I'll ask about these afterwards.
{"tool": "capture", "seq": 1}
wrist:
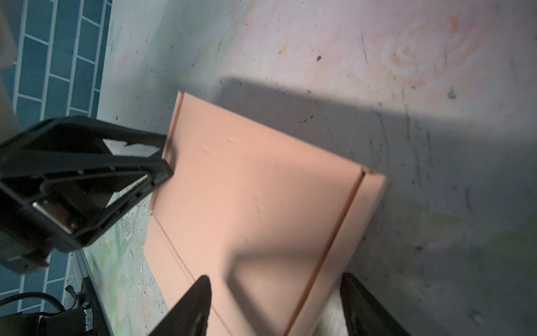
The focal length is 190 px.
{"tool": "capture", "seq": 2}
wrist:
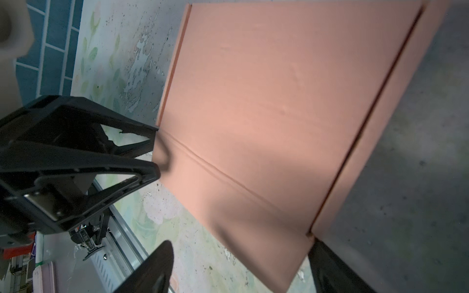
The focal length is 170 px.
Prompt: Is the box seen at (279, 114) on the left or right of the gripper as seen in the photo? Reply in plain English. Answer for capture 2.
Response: With the gripper as reference, the box seen at (279, 114) sits to the right.

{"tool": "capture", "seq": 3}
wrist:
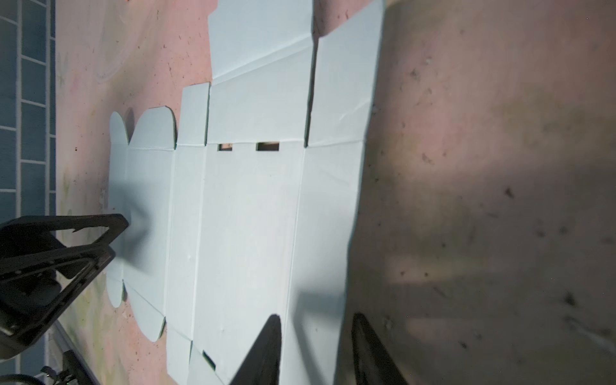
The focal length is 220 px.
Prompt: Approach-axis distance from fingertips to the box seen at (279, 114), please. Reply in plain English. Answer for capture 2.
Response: Moving straight along its axis, the tool tip reaches the level of the box seen at (279, 114) after 2.6 cm.

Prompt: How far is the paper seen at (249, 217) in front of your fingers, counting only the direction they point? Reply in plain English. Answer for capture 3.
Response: Along where the gripper points, the separation between its tips and the paper seen at (249, 217) is 5.4 cm.

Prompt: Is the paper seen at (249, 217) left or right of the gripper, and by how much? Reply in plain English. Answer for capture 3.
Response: Laterally, the paper seen at (249, 217) lies away from the gripper tips by 3.7 cm to the left.

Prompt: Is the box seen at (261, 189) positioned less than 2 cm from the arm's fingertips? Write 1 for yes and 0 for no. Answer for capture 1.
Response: 0

